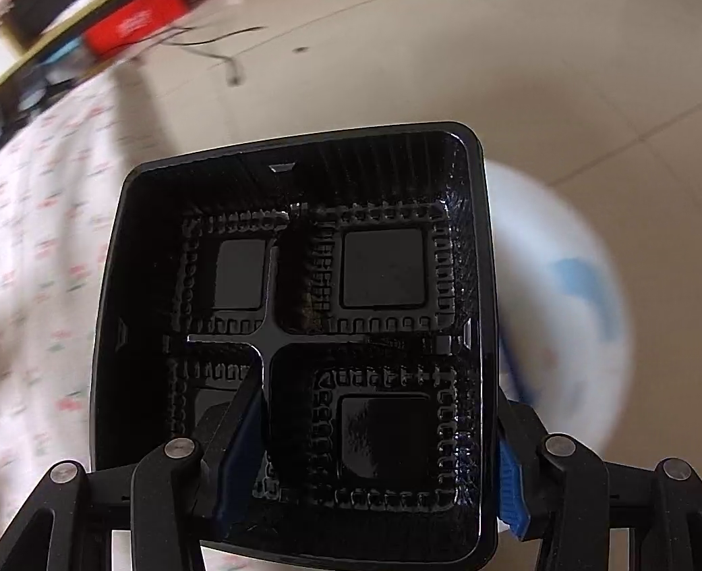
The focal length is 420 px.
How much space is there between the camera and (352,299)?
121 mm

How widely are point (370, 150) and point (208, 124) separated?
2.244 feet

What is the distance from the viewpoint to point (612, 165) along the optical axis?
52.1cm

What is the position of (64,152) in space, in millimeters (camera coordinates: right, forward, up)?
(-231, 262, 102)

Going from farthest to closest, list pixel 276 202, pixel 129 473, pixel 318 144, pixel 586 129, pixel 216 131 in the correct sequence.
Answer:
pixel 216 131
pixel 586 129
pixel 276 202
pixel 318 144
pixel 129 473

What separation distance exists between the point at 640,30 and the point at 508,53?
37.6 cm

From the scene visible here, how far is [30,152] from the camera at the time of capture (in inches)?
10.65

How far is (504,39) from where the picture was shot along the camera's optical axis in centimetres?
65.2

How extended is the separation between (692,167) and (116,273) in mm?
761

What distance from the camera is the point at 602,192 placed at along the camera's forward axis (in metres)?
0.509

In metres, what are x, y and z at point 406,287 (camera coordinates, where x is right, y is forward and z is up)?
(0.016, 0.119, -0.001)

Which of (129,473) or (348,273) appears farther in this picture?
(348,273)

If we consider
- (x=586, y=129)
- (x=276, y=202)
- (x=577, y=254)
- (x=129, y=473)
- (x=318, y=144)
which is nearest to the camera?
(x=129, y=473)

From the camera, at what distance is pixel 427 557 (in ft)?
0.267

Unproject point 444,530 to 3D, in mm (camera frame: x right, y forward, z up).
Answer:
(23, 91, -63)

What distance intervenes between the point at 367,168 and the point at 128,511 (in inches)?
4.25

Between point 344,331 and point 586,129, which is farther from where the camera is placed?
point 586,129

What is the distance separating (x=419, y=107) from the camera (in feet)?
2.023

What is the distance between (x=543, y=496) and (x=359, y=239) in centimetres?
8.9

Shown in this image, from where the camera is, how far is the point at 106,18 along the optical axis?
790 millimetres

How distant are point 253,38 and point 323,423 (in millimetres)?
897

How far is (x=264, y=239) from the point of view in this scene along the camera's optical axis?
133 millimetres

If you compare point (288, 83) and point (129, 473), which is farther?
point (288, 83)
